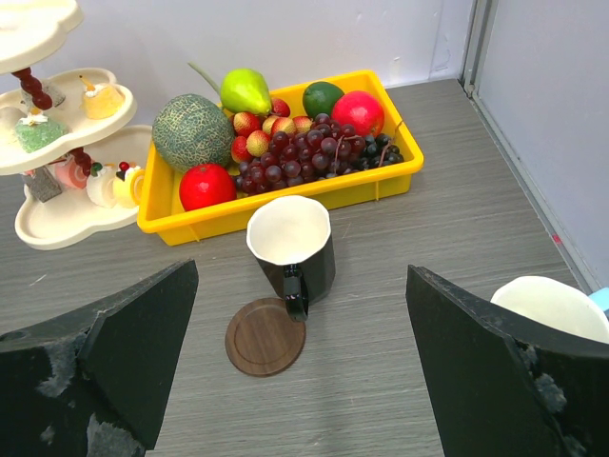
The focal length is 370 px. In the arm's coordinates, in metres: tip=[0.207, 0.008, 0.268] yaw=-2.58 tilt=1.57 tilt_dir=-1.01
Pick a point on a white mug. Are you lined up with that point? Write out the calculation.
White mug: pixel (540, 299)
Going straight down, the gripper lands at: (351, 423)
Error right in the picture ≈ 0.161 m
Error up in the picture ≈ 0.062 m
Picture right, in the arm's axes = (cos(yaw), sin(yaw)) = (cos(-2.58), sin(-2.58)) = (-0.846, -0.533)
Picture up, in the arm's axes = (-sin(yaw), cos(yaw)) = (0.533, -0.846)
Move = error right · picture right + error up · picture up = 0.161 · (-0.846, -0.533) + 0.062 · (0.533, -0.846) = (-0.103, -0.138) m
New position = tip + move = (0.207, 0.008) + (-0.103, -0.138) = (0.104, -0.130) m
Length of the move = √((-0.103)² + (-0.138)²) = 0.172 m
Lined up (within 0.02 m)? 0.172 ≥ 0.02, so no
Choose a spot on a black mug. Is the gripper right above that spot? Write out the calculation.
Black mug: pixel (288, 228)
Going straight down, the gripper lands at: (351, 423)
Error right in the picture ≈ -0.045 m
Error up in the picture ≈ 0.165 m
Picture right, in the arm's axes = (cos(yaw), sin(yaw)) = (cos(-2.58), sin(-2.58)) = (-0.846, -0.533)
Picture up, in the arm's axes = (-sin(yaw), cos(yaw)) = (0.533, -0.846)
Move = error right · picture right + error up · picture up = -0.045 · (-0.846, -0.533) + 0.165 · (0.533, -0.846) = (0.126, -0.116) m
New position = tip + move = (0.207, 0.008) + (0.126, -0.116) = (0.333, -0.108) m
Length of the move = √(0.126² + (-0.116)²) = 0.171 m
Lined up (within 0.02 m)? 0.171 ≥ 0.02, so no
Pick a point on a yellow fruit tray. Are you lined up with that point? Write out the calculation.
Yellow fruit tray: pixel (186, 230)
Going straight down, the gripper lands at: (351, 423)
Error right in the picture ≈ -0.195 m
Error up in the picture ≈ 0.228 m
Picture right, in the arm's axes = (cos(yaw), sin(yaw)) = (cos(-2.58), sin(-2.58)) = (-0.846, -0.533)
Picture up, in the arm's axes = (-sin(yaw), cos(yaw)) = (0.533, -0.846)
Move = error right · picture right + error up · picture up = -0.195 · (-0.846, -0.533) + 0.228 · (0.533, -0.846) = (0.286, -0.089) m
New position = tip + move = (0.207, 0.008) + (0.286, -0.089) = (0.493, -0.081) m
Length of the move = √(0.286² + (-0.089)²) = 0.300 m
Lined up (within 0.02 m)? 0.300 ≥ 0.02, so no
